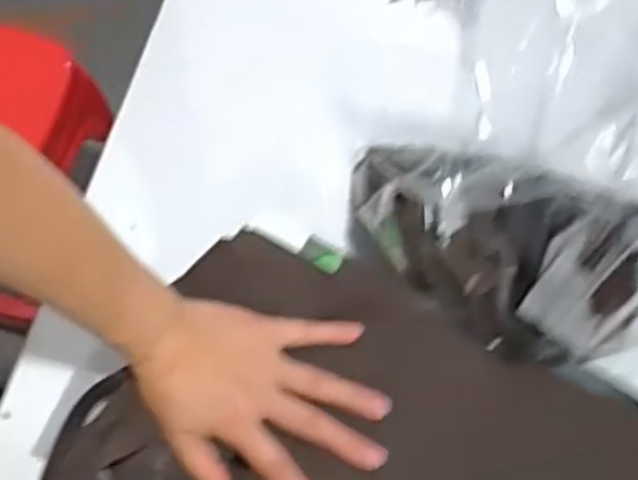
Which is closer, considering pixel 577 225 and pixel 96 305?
pixel 96 305

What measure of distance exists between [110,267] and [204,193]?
11.13 inches

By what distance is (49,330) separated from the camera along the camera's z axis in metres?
0.57

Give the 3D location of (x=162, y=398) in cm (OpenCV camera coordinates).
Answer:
(-10.6, 10.4, 49.3)

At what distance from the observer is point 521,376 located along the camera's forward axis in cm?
56.5

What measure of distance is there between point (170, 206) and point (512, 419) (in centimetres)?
33.3

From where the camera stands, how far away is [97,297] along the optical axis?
1.394 ft

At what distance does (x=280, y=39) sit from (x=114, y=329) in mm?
395

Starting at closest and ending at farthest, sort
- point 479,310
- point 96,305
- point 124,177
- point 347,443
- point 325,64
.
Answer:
point 96,305
point 347,443
point 479,310
point 124,177
point 325,64

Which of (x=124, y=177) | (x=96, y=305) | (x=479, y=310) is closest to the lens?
(x=96, y=305)

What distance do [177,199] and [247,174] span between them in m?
0.07

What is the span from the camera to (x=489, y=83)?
722mm

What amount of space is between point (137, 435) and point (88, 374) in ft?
0.31

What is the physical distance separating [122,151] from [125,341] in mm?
254

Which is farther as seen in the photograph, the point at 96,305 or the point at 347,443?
the point at 347,443

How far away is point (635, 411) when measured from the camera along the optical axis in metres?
0.56

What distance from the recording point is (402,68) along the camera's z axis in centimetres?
72.9

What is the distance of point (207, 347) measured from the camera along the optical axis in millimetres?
506

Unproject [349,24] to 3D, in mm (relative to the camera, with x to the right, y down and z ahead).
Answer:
(30, -222, 749)

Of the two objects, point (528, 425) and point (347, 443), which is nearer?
point (347, 443)

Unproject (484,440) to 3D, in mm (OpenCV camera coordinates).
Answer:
(113, 138, 558)

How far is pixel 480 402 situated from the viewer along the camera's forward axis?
1.845 feet

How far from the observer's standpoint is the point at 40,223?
0.36m
